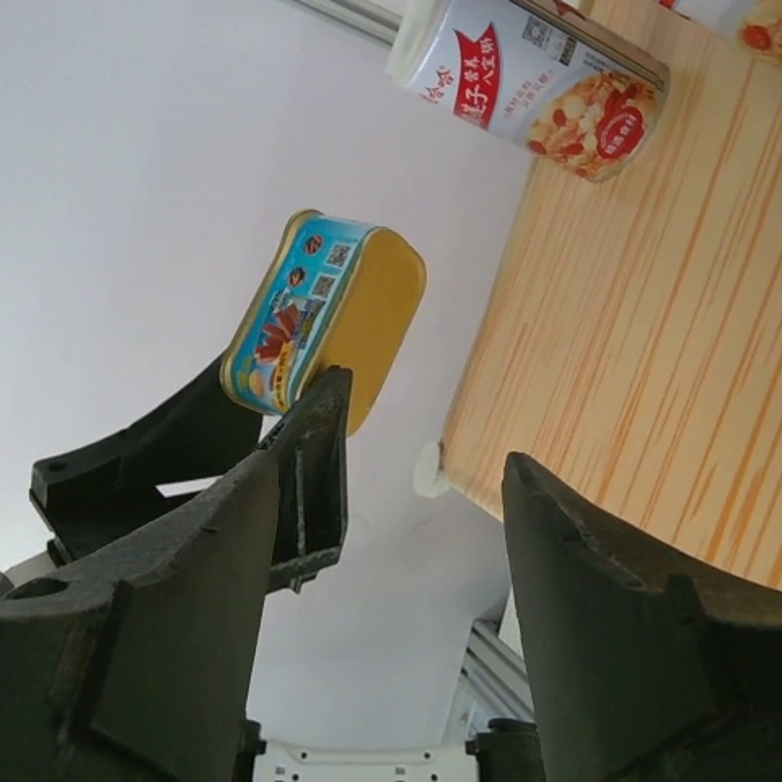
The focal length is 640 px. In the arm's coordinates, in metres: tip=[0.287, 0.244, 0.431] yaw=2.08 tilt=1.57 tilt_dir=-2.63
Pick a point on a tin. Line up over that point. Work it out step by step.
Tin: at (336, 300)
Spot straight below the gripper: (732, 539)
Error right in the image ≈ -0.060 m
Error up in the image ≈ 0.114 m
Image right, in the arm's axes = (cos(yaw), sin(yaw)) = (cos(2.08), sin(2.08)) = (-0.487, 0.873)
Image up, in the arm's axes = (-sin(yaw), cos(yaw)) = (-0.873, -0.487)
Move = error right × image right + error up × image up = -0.060 × (-0.487, 0.873) + 0.114 × (-0.873, -0.487) = (-0.070, -0.108) m
New position = tip + move = (0.287, 0.244) + (-0.070, -0.108) = (0.217, 0.136) m
Distance to move = √((-0.070)² + (-0.108)²) = 0.129 m
Lined up before the move (within 0.02 m)? 0.129 ≥ 0.02, so no
